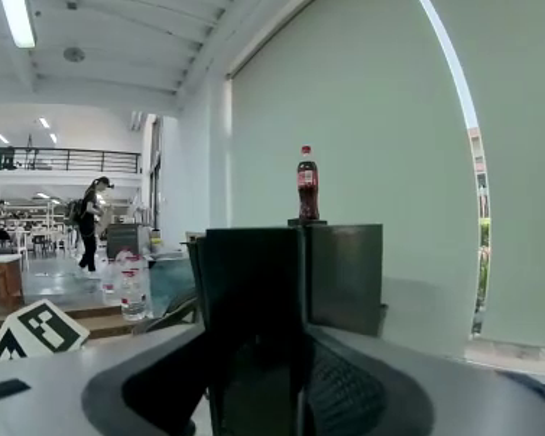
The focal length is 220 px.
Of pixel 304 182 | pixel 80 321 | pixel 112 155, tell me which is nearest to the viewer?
pixel 304 182

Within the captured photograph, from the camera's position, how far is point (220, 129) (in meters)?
1.913

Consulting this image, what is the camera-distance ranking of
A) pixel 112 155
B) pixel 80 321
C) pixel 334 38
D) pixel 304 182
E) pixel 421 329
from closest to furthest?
1. pixel 304 182
2. pixel 421 329
3. pixel 334 38
4. pixel 80 321
5. pixel 112 155

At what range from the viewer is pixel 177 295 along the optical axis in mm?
1599

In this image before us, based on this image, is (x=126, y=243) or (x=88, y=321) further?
(x=126, y=243)

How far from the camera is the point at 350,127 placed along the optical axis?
100.7 centimetres

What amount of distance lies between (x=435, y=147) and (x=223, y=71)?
200.8 centimetres

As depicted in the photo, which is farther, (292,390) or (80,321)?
(80,321)

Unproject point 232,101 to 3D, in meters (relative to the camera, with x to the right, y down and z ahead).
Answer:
(-0.377, -1.121, 1.927)

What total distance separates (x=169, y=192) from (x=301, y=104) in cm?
246.3

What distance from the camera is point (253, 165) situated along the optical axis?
1.663m

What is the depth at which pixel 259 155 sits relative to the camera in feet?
5.263

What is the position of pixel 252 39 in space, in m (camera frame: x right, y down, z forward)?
(-0.146, -1.480, 1.506)

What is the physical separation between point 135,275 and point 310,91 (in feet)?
7.360

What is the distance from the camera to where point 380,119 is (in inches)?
34.72

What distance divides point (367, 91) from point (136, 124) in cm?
720.2

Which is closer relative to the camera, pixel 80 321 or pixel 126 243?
pixel 80 321

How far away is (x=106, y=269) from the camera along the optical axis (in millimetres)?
1934

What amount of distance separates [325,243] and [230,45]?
1981 mm

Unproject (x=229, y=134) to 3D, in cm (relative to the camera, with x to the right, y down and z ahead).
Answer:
(-40.3, -78.9, 196.1)

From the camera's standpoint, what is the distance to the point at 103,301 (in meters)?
1.978

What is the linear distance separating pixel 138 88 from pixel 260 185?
2306mm

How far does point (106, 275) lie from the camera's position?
1.927m
